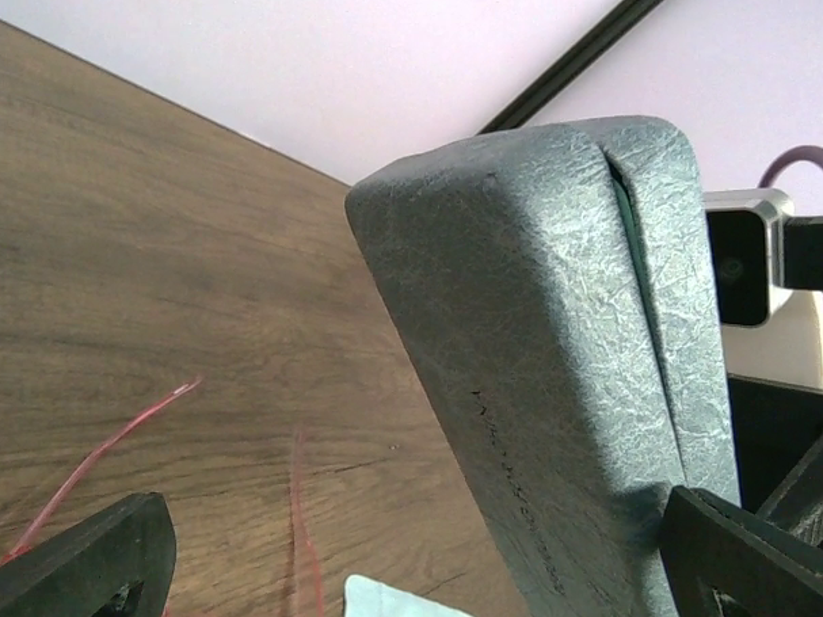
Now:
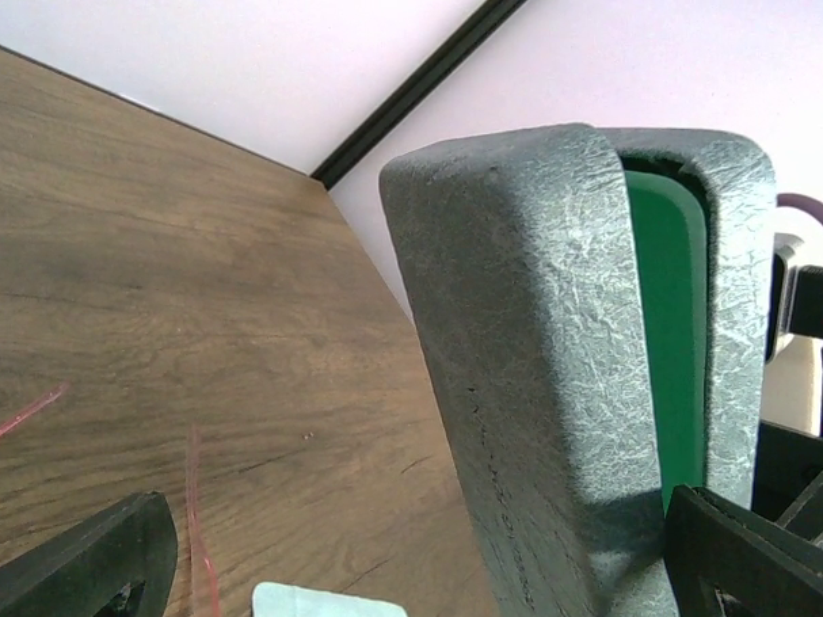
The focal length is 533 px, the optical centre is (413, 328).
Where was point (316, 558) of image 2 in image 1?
[400, 560]
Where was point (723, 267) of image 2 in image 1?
moved
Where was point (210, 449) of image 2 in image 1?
[311, 448]
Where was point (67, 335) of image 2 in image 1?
[198, 336]
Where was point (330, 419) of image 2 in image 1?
[413, 434]
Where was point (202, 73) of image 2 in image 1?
[310, 114]
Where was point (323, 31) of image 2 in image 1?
[419, 76]
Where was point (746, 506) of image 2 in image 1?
moved
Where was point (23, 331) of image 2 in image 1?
[166, 329]
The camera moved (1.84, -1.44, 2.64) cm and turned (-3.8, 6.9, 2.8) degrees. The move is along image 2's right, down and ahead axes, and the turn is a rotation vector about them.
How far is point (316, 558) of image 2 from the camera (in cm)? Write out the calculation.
Match in image 1: (400, 560)
Lens distortion: small
With the camera's turn undone = (400, 560) rotated by (3.8, -6.9, -2.8) degrees = (347, 523)
Disparity in y = 523 - 558 = -35 px
Pixels from centre = 523 - 328 = 195 px
Depth = (focal length * move down - pixels from centre * move ahead) / disparity = (533 * (-1.44) - 195 * 2.64) / (-35) = (-767.52 - 514.8) / (-35) = -1282.32 / (-35) = 36.6 cm
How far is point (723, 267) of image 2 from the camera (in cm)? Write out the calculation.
Match in image 1: it moved, so can't triangulate
Depth by eye ~ 8.2 cm
